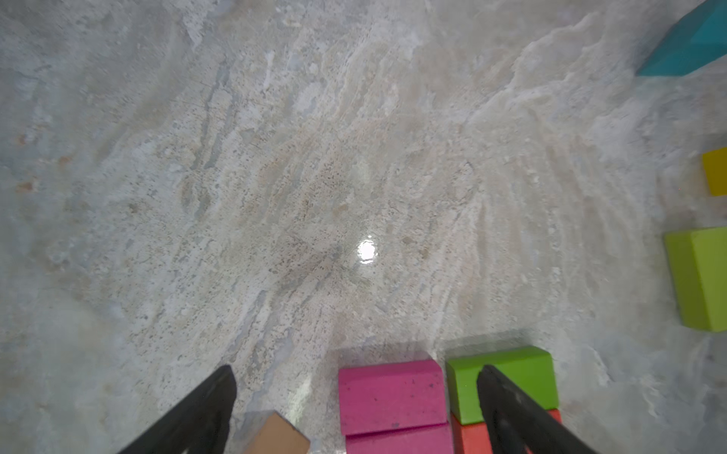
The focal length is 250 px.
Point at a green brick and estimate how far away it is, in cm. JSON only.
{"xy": [526, 364], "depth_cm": 14.9}
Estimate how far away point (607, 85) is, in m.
0.183
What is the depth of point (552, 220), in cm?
17.3
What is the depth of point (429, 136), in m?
0.172
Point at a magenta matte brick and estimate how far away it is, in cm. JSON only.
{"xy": [390, 396], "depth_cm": 14.3}
